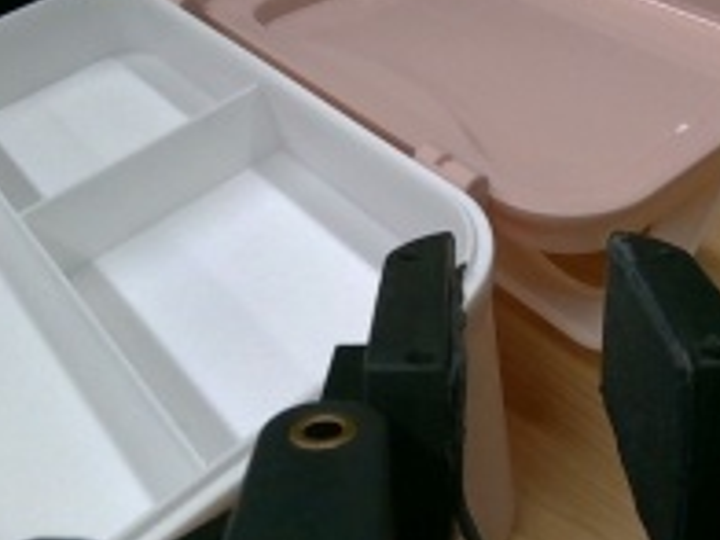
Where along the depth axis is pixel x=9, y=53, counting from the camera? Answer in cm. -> 29.4 cm.
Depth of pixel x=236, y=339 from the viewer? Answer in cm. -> 20.3 cm.
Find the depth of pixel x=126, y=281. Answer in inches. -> 8.9 in.
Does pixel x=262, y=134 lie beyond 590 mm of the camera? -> No.
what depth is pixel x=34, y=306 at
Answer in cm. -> 22.6 cm.
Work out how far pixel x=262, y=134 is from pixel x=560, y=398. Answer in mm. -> 143 mm.
